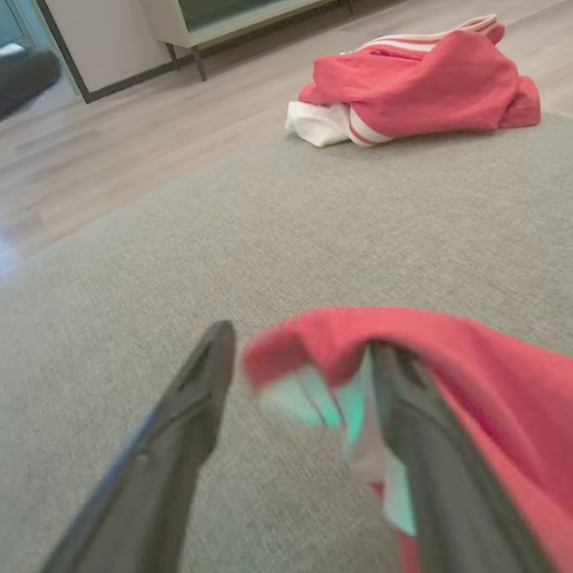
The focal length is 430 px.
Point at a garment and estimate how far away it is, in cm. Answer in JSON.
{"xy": [420, 83], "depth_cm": 30.7}
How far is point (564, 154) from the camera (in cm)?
28.6
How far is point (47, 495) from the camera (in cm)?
19.5
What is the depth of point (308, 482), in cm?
15.9
